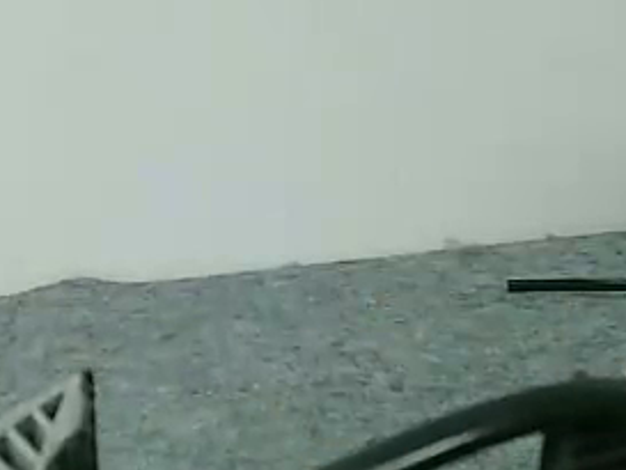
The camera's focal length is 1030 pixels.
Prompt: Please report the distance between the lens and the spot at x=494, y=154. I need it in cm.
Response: Looks like 49.3 centimetres.

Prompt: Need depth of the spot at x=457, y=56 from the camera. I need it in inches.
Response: Maybe 18.5 inches.

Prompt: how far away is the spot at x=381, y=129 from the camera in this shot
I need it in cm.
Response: That's 48.2 centimetres.

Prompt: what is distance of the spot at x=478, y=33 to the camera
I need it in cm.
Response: Approximately 46.6 centimetres.

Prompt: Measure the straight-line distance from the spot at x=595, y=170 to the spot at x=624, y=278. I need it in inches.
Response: roughly 2.0 inches

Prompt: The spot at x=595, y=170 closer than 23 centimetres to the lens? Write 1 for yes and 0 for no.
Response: 0

